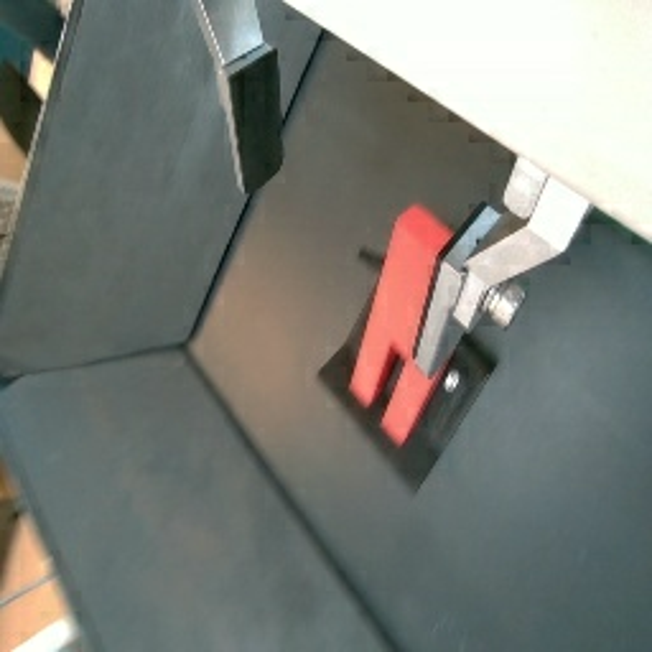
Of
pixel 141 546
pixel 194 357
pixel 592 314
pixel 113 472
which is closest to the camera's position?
pixel 592 314

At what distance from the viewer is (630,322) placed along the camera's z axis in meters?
0.296

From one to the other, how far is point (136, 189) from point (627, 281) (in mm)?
463

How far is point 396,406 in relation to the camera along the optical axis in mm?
339

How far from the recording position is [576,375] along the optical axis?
31.3cm

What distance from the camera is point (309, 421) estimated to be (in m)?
0.429

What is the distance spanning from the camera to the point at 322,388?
42.1 centimetres

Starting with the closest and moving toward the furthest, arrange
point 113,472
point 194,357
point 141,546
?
point 141,546 < point 113,472 < point 194,357

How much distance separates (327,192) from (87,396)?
34.1 cm

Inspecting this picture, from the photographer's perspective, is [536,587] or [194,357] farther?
[194,357]

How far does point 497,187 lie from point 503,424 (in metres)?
0.152

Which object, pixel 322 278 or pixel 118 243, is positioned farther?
pixel 118 243

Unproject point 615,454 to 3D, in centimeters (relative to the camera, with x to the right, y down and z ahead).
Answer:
(22.7, 7.4, 30.2)

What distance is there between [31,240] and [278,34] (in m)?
0.317

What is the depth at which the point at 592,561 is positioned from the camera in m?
0.310

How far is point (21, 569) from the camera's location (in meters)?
2.222

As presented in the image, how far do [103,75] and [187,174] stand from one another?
104mm

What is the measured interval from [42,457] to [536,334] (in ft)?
1.685

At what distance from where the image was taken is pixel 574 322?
1.026 ft

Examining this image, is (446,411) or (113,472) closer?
(446,411)

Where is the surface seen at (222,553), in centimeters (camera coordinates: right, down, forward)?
(-9.9, 17.7, 41.0)

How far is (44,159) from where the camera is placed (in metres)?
0.410

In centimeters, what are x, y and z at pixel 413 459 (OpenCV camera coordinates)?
(8.4, 8.9, 35.0)
